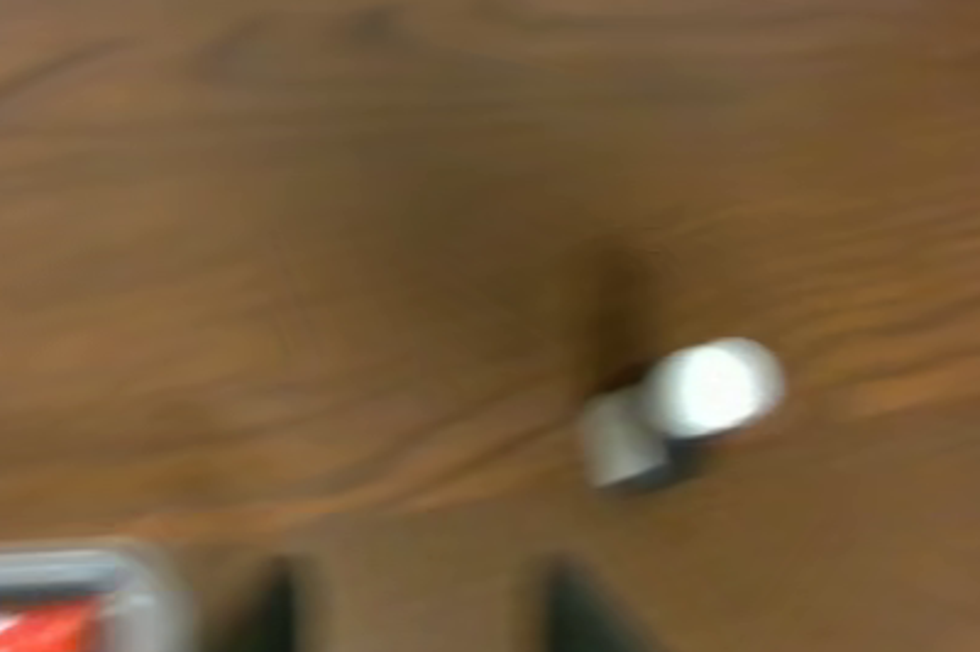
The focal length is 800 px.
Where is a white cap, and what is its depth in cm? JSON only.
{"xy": [712, 387], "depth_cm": 27.7}
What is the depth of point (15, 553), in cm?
34.8
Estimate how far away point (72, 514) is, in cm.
35.5
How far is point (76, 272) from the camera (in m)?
0.39
